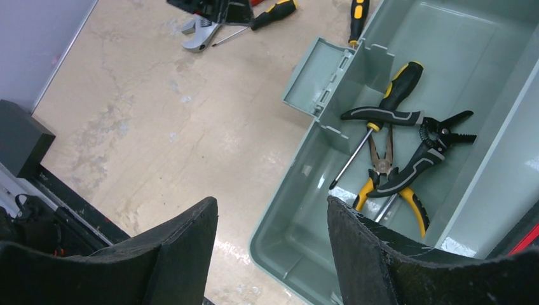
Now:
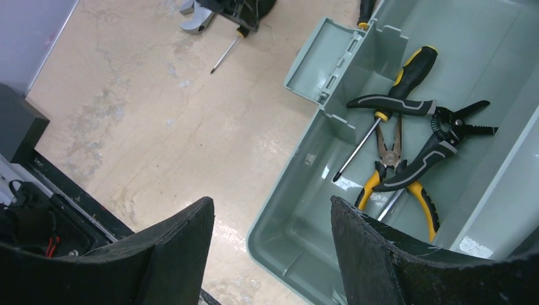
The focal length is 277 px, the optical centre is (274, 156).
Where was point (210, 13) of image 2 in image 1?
[210, 33]
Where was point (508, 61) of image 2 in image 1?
[488, 74]
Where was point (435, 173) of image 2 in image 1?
[424, 179]
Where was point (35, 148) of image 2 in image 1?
[41, 163]
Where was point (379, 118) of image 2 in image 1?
[371, 128]
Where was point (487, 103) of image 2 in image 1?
[471, 113]
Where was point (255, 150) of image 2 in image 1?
[255, 161]
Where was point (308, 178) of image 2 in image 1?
[306, 187]
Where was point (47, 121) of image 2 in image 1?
[53, 137]
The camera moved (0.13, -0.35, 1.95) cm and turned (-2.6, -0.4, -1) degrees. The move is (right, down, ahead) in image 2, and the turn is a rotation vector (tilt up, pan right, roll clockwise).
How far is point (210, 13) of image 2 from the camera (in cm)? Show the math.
Same point in image 1: (210, 33)
Lens distortion: small
Corrected for the turn = (210, 33) rotated by (2.6, 0.4, 1) degrees = (213, 17)
Shift in y = 17 - 13 = 4 px, too small to triangulate
Depth by eye ~ 44.2 cm
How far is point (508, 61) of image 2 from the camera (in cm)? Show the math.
Same point in image 1: (488, 74)
Lens distortion: small
Corrected for the turn = (488, 74) rotated by (2.6, 0.4, 1) degrees = (496, 64)
Shift in x = 496 - 508 = -12 px
Pixels from centre = 496 - 274 = 222 px
Depth = (focal length * move right - pixels from centre * move ahead) / shift = (277 * 0.13 - 222 * 1.95) / (-12) = (36.01 - 432.9) / (-12) = -396.89 / (-12) = 33.1 cm
